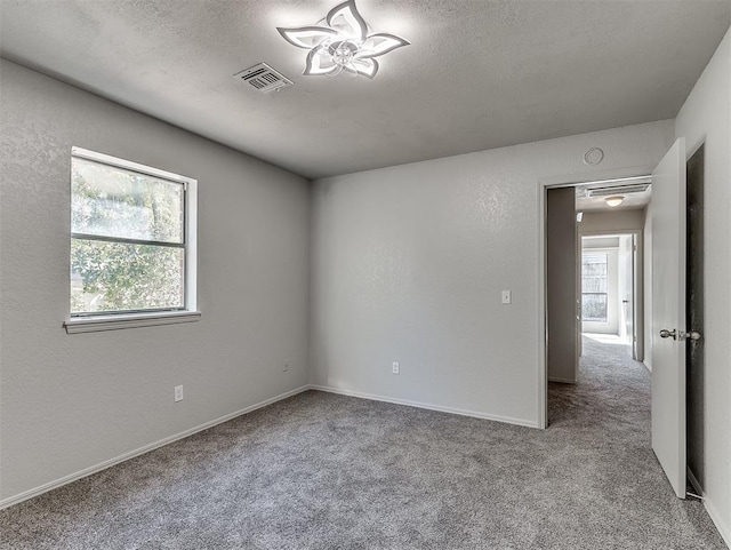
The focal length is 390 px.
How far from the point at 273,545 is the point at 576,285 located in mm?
4538

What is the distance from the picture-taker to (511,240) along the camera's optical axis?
3.46 m

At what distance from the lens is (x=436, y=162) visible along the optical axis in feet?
12.5

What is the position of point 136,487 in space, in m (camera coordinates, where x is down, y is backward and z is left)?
(1.26, -2.34, 1.36)

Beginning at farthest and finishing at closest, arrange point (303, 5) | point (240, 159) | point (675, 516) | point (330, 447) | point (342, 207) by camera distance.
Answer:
point (342, 207)
point (240, 159)
point (330, 447)
point (675, 516)
point (303, 5)

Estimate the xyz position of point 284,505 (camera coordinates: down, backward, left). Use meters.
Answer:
(1.26, -2.14, 0.44)

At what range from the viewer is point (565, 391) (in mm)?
4441

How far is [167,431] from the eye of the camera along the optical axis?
3000 mm

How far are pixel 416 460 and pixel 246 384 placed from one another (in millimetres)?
1807

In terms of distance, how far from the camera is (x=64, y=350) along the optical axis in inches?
94.1

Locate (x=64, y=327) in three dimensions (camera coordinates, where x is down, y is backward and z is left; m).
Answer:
(0.32, -2.39, 1.82)

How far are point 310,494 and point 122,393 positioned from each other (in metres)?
1.47

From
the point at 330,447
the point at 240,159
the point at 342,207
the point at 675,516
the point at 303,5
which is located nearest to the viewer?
the point at 303,5

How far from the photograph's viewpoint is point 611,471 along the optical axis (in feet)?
8.24

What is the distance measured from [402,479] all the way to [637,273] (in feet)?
18.4

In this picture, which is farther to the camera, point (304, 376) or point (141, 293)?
point (304, 376)

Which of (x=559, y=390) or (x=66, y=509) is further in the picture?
(x=559, y=390)

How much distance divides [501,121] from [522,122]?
163 mm

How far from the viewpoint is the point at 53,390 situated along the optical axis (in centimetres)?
233

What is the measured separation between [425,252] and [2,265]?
309 centimetres

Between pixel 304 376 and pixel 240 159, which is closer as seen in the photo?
pixel 240 159

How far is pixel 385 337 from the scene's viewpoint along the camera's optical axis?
13.5 feet

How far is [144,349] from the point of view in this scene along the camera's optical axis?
2.83 m
